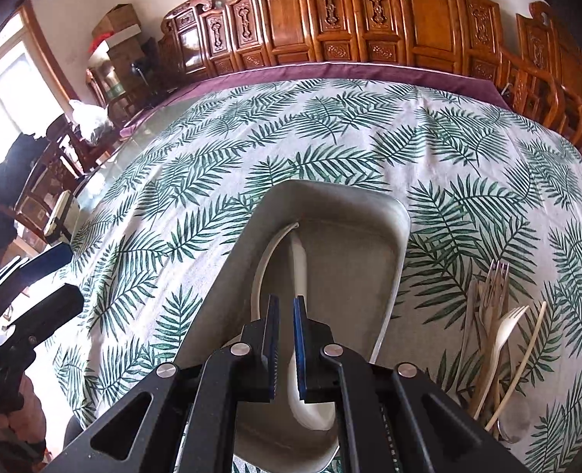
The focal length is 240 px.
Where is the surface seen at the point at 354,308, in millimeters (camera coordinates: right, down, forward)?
(52, 59, 183)

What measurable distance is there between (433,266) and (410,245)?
30 millimetres

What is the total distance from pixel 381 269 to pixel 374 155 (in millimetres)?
160

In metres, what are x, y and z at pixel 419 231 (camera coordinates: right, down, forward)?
(0.126, -0.005, 0.209)

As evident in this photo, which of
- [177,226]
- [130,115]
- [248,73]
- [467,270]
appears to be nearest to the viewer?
[467,270]

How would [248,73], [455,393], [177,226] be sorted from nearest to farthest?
[455,393] < [177,226] < [248,73]

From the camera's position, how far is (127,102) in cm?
113.7

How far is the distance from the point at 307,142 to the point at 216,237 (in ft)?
0.618

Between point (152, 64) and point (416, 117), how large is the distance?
178.6 cm

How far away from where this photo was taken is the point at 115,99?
106.4 centimetres

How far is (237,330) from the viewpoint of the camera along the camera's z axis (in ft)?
0.605

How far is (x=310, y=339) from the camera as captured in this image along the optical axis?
86mm

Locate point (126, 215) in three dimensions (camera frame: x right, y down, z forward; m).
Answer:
(-0.290, -0.040, 0.347)

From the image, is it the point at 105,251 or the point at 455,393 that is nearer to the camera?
the point at 455,393

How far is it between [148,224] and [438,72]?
114.7 centimetres

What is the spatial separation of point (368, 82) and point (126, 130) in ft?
4.636

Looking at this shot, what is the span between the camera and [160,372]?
0.059 m

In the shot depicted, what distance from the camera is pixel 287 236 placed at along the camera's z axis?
23.0cm

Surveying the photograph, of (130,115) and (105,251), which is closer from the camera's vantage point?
(105,251)

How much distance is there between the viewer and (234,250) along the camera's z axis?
17.7 centimetres

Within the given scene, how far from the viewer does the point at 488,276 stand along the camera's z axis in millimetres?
164

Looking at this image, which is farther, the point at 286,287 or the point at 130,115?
the point at 130,115

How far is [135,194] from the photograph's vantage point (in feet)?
1.241
